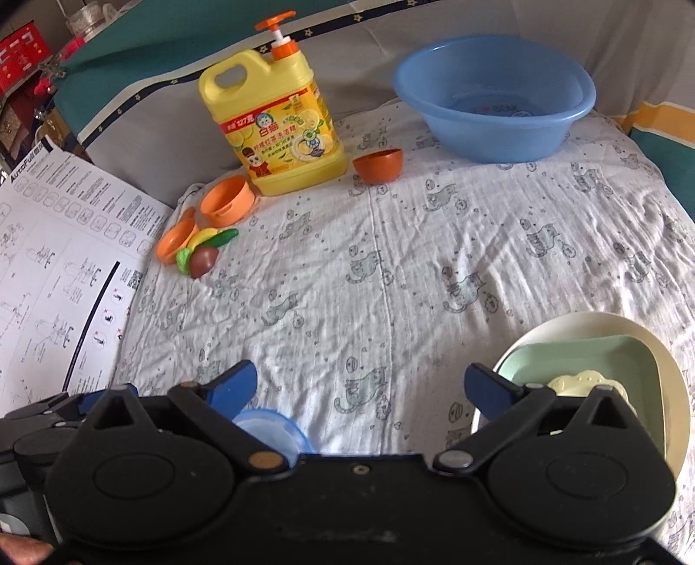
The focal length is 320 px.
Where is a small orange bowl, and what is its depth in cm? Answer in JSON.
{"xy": [378, 164], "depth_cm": 37.6}
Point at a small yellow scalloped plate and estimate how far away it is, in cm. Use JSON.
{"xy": [582, 383], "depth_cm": 19.2}
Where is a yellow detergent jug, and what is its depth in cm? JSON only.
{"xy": [278, 131], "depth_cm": 38.8}
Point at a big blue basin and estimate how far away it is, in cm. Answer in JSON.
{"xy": [493, 98], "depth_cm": 43.6}
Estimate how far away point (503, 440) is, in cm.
6.1
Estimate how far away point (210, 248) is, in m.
0.44
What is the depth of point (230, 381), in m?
0.11
